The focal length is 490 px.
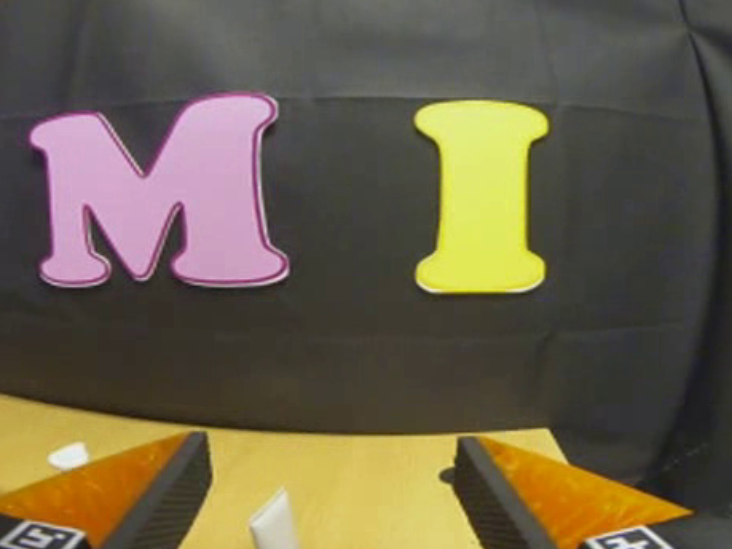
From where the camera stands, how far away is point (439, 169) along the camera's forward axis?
23.15 inches

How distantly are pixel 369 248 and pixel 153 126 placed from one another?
340 mm

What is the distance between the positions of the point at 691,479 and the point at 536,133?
720 mm

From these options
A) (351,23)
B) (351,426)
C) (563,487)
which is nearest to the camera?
(563,487)

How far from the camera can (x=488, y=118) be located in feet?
1.871

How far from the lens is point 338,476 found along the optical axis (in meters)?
0.574

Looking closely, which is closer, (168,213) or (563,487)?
(563,487)

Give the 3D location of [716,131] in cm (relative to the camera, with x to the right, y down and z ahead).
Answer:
(57.3, -25.7, 56.8)

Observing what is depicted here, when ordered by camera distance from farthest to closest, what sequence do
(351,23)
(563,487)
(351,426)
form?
(351,426) → (351,23) → (563,487)

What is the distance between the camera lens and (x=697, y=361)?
2.155 ft

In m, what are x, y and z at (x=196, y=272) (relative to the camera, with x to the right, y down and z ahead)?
(-0.222, -0.004, 0.613)

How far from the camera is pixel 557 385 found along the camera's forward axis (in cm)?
66.4

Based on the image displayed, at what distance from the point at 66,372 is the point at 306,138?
1.837 ft

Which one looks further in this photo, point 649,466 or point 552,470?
point 649,466

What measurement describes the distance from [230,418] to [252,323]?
18.2 centimetres

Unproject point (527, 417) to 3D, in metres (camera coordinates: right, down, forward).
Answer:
(0.250, 0.245, 0.679)

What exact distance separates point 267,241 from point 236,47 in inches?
11.76

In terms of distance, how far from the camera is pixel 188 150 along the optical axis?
0.573 metres

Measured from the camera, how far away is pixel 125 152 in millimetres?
571

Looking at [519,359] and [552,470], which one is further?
[519,359]

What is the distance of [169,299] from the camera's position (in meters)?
0.623

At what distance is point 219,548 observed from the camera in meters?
0.412

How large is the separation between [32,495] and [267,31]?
0.626 m
